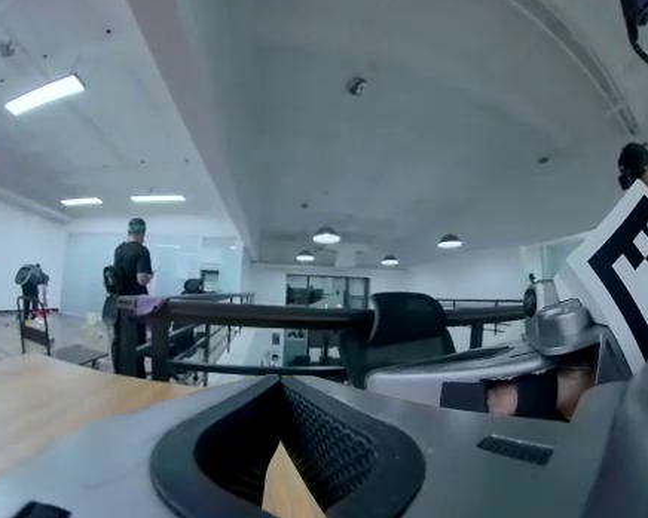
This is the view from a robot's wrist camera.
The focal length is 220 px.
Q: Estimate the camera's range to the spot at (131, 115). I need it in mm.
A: ~2212 millimeters
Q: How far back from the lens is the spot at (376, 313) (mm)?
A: ~692 millimeters
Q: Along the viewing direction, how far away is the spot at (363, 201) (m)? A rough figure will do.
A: ~4.76 meters
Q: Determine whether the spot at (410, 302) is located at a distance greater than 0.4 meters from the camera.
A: Yes
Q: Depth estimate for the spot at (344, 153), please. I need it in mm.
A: ~3463 millimeters
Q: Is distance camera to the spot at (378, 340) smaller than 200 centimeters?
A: Yes
